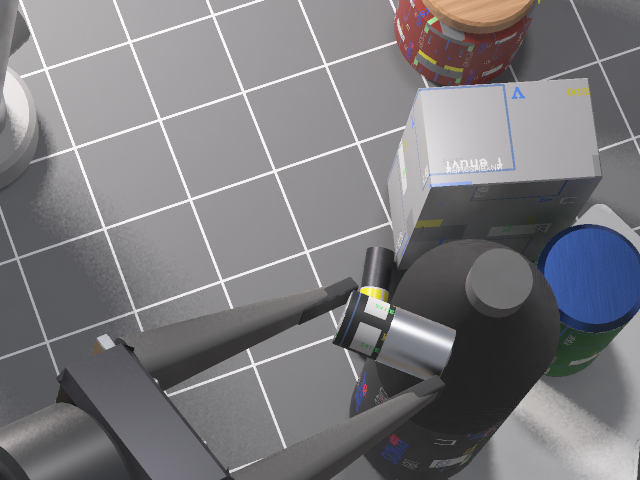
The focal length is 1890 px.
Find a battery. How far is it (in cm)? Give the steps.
Position in the image: (394, 336)
Edges: (341, 316), (449, 358)
Size in the image = √((449 − 341)² + (358 − 316)²) = 116 px
Physical size ≈ 5.1 cm
Depth = focal length × physical size ÷ size in the image = 1890 × 5.1 ÷ 116 = 83.1 cm
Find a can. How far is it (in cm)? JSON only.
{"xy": [589, 291], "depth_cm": 109.9}
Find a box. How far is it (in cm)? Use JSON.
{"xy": [493, 165], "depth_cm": 107.2}
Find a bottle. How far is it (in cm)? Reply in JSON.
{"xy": [480, 362], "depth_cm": 93.7}
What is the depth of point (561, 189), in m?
1.090
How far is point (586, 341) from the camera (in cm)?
111.6
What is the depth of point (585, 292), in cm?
109.8
